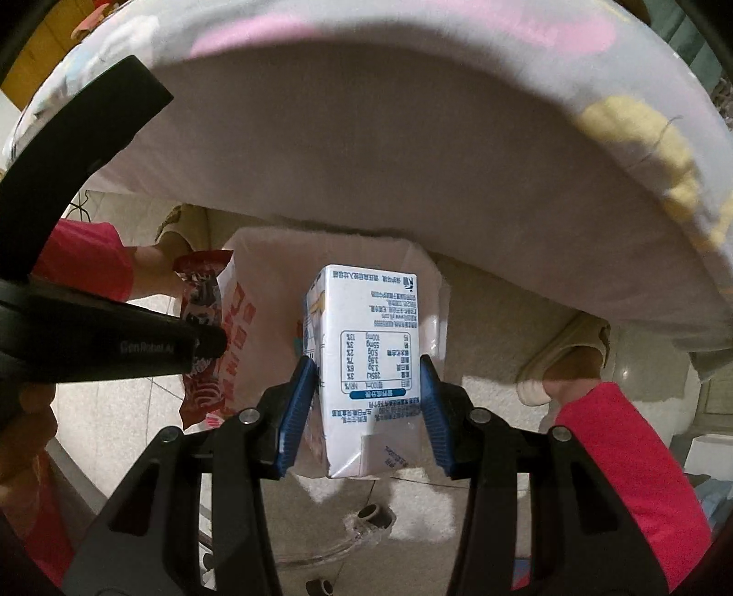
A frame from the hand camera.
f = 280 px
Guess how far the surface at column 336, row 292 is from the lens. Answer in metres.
I'd say 0.109 m.
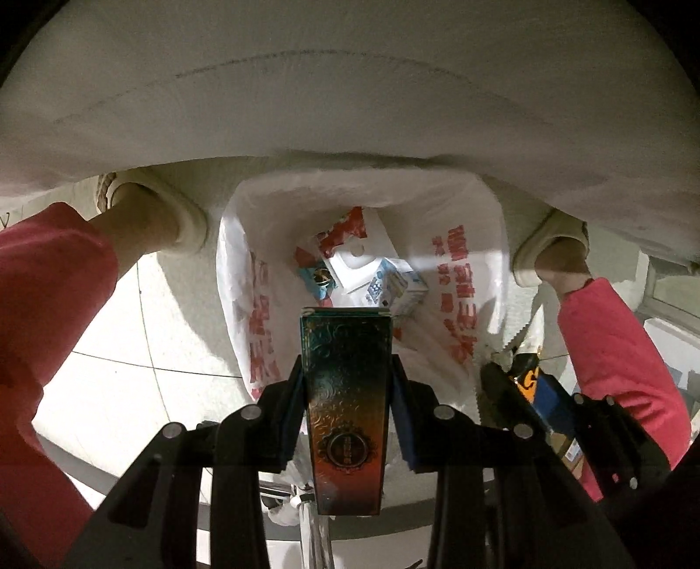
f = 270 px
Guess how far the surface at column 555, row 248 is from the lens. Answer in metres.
I'd say 0.391 m.
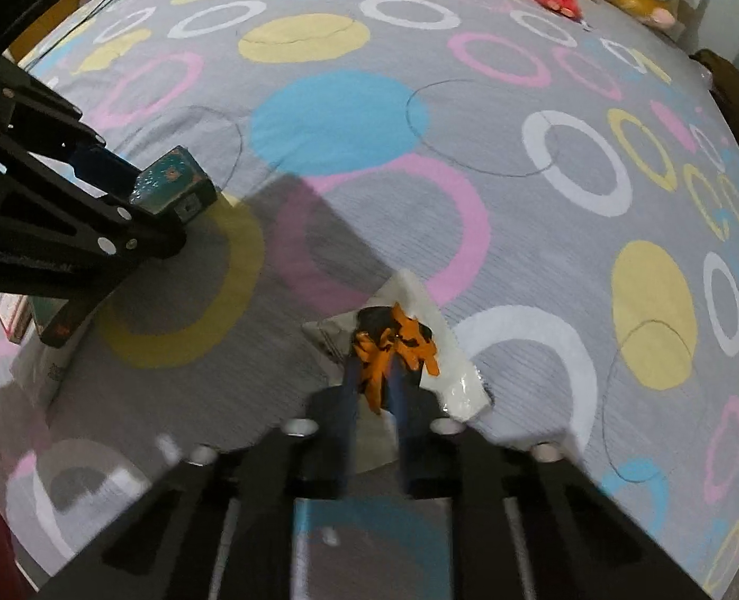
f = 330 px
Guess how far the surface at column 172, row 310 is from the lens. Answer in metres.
I'd say 0.136 m.
